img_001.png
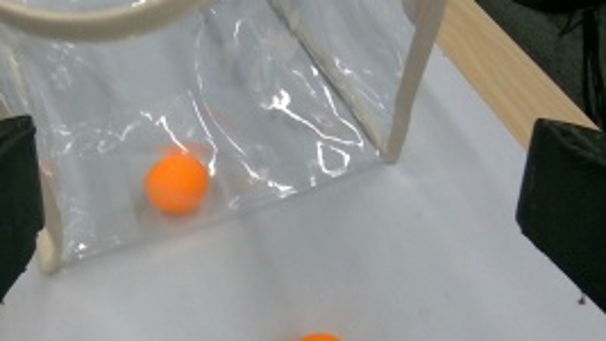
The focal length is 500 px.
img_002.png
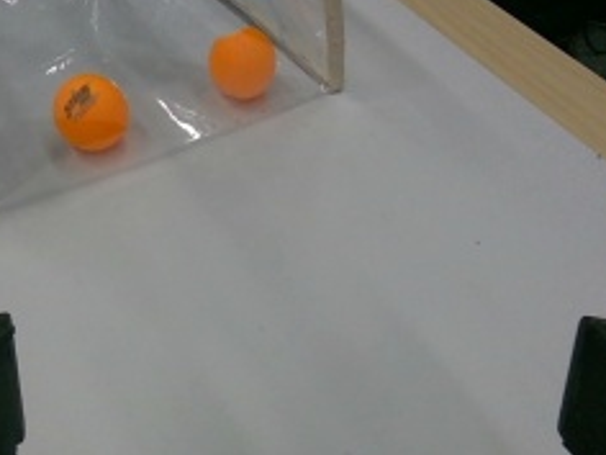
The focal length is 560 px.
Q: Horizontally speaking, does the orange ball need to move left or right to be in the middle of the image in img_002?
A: Right.
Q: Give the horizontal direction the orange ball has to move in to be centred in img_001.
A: Right.
